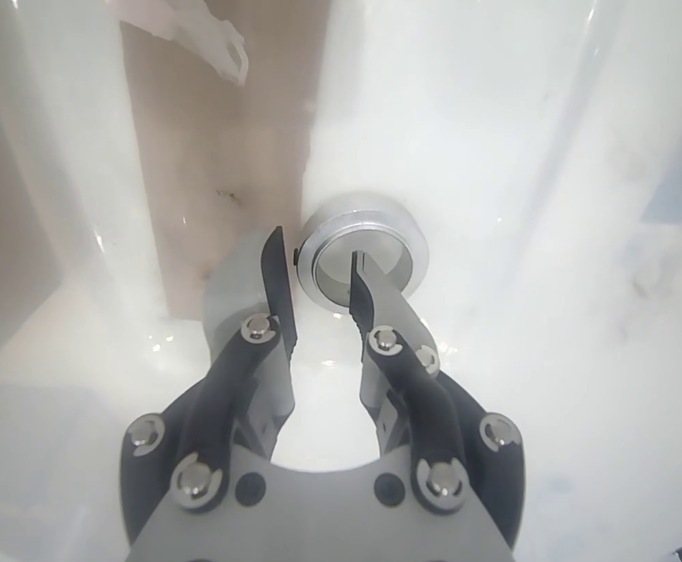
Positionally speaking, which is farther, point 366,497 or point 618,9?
point 618,9

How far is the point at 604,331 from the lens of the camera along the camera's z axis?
179 millimetres

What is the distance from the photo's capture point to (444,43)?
0.095m

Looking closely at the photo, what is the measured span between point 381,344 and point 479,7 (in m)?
0.101

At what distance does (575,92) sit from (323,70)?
8.3cm

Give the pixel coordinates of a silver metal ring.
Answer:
[373, 230]

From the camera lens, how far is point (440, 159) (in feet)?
0.387

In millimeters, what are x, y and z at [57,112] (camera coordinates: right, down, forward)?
(-97, -57, 100)

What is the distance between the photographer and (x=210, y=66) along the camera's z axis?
95mm

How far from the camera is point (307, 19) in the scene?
90 millimetres

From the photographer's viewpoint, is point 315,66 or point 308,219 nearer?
point 315,66

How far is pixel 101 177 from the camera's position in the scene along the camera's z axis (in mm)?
116

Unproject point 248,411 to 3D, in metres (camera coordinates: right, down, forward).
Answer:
(-0.022, 0.031, 0.078)

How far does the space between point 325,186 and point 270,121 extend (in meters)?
0.030

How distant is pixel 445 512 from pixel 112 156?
0.142 m

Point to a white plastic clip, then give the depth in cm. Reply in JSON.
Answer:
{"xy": [187, 31], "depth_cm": 8.9}

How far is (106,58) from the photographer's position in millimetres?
92

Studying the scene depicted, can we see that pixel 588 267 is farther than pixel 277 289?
Yes

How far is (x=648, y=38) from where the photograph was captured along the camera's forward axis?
0.308 feet
